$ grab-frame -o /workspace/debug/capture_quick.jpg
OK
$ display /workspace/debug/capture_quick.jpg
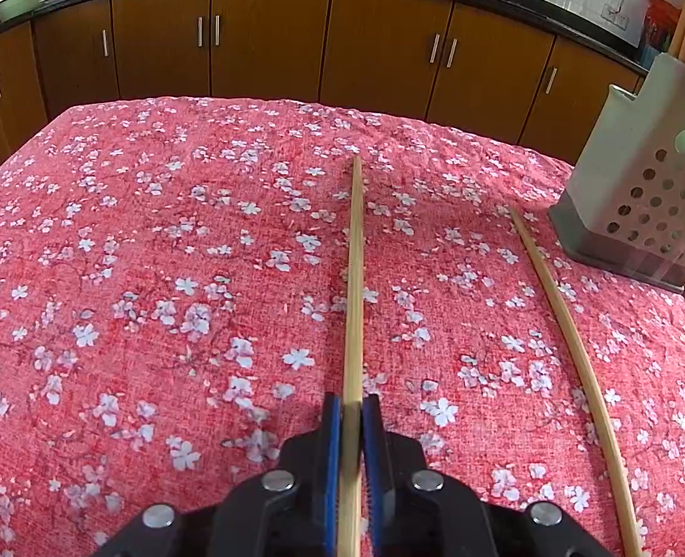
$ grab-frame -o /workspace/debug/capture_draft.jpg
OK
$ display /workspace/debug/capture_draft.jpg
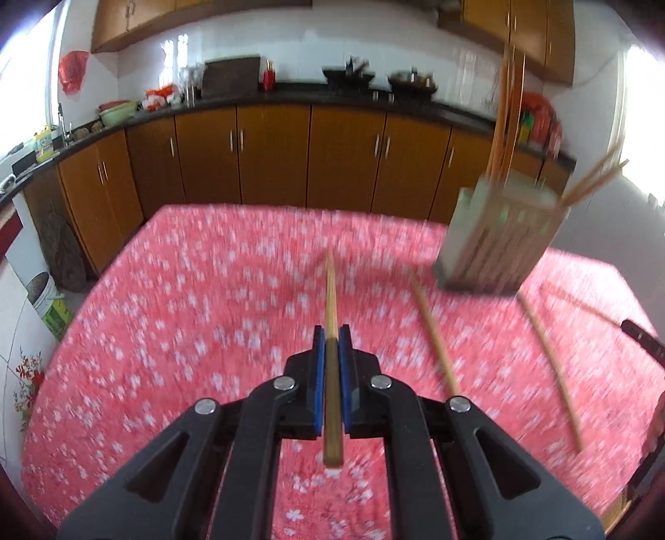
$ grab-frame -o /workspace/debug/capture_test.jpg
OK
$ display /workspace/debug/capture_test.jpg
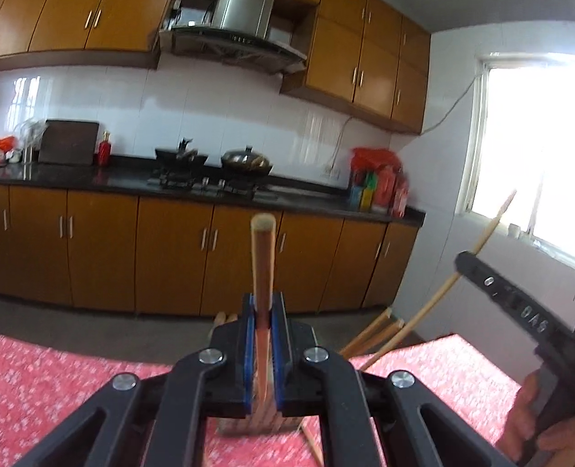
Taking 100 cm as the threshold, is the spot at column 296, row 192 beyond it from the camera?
yes
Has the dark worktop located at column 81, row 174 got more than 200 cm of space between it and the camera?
no
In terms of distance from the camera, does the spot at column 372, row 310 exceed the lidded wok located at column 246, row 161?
yes
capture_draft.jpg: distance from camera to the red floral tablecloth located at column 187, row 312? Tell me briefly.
Estimated at 22.2 cm.
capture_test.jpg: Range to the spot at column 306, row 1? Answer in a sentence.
That's 133.6 cm.
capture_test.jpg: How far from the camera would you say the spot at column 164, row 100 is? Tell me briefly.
153.1 cm from the camera.
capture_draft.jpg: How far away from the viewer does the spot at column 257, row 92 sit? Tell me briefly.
129.5 cm or so.
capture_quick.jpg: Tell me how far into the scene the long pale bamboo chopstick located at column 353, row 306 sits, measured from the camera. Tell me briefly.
Maybe 15.4 cm.
